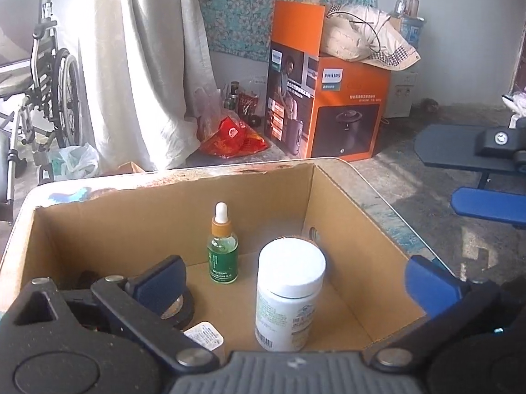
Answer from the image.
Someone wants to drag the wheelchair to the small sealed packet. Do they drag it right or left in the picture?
Right.
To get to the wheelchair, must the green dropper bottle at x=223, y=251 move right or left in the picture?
Left.
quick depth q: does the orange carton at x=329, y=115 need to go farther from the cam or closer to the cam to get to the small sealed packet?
Closer.
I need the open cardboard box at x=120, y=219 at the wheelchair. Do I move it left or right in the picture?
Left.
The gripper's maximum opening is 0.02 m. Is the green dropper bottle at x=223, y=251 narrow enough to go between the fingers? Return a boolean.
False
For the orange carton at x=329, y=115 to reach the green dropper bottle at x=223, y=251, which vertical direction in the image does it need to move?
Down.
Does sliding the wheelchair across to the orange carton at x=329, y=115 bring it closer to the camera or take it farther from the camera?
Farther.
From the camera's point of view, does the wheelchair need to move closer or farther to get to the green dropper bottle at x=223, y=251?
Closer.
